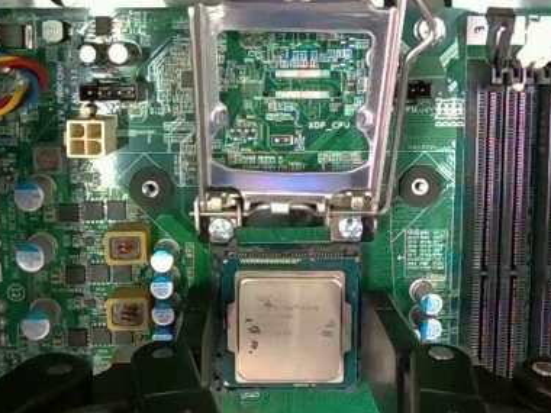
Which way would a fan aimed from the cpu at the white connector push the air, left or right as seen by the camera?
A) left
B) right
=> A)
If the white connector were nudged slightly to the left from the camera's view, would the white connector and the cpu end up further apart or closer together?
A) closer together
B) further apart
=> B)
